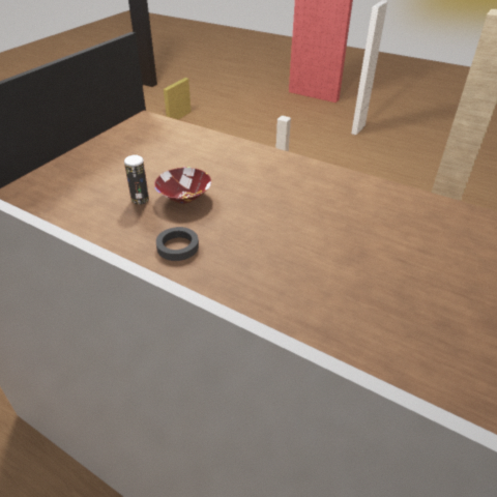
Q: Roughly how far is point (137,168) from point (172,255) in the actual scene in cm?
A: 29
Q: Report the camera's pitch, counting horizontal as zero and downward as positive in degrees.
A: 40
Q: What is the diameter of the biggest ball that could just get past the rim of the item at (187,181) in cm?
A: 16
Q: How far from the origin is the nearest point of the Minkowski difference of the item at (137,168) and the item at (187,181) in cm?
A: 2
